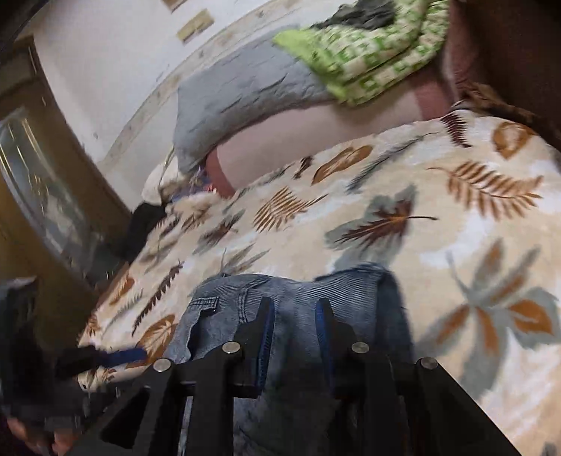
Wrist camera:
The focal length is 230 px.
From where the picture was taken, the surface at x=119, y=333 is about 16.5 in away.
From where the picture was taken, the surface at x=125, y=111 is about 36.8 in away.
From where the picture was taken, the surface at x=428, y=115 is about 18.1 in away.
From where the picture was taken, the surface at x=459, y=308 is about 5.6 in away.
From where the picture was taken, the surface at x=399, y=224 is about 10.3 in away.
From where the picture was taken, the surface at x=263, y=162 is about 26.8 in away.
